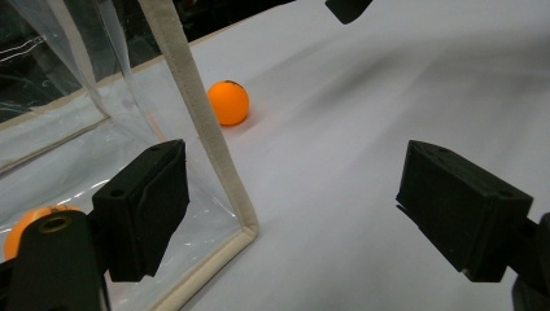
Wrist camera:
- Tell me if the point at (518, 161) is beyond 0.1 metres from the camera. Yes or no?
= yes
